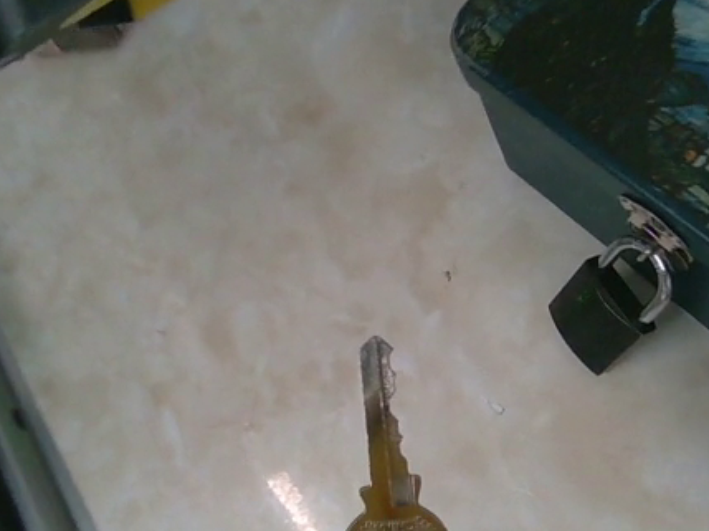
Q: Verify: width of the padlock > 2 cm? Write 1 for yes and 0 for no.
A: 1
